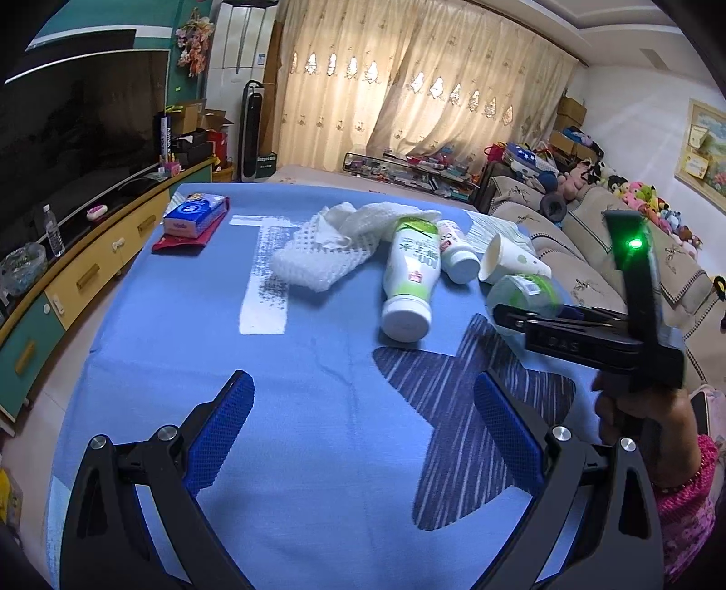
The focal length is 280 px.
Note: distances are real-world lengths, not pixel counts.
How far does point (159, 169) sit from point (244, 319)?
6.082ft

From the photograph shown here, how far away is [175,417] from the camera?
0.14 meters

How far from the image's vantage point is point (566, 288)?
108.6 cm

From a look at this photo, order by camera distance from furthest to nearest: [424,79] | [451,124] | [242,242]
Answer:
[451,124] > [424,79] > [242,242]

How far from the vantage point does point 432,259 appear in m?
0.26

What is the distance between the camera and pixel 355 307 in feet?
0.85

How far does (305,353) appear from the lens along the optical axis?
0.21 metres

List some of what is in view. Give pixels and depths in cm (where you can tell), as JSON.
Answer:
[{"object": "red tray", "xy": [201, 240], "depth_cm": 28.6}, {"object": "TV cabinet", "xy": [80, 267]}, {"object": "jar", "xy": [522, 291], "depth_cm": 21.2}, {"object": "white mesh cloth", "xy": [335, 245]}, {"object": "sofa", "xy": [589, 254], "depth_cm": 147.0}]

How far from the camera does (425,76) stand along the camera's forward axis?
6.582ft

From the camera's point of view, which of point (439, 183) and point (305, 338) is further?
point (439, 183)

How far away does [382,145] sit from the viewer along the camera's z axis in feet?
8.39

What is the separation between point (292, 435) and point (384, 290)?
0.566ft

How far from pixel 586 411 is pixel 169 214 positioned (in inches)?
20.74

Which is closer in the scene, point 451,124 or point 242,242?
point 242,242

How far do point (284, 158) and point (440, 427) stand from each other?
9.794 feet

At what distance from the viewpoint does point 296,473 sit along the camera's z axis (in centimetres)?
14.1

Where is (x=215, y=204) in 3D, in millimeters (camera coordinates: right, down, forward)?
(-186, -122, 307)

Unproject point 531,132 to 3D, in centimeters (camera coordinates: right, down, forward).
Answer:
(180.2, -176.0, 215.1)
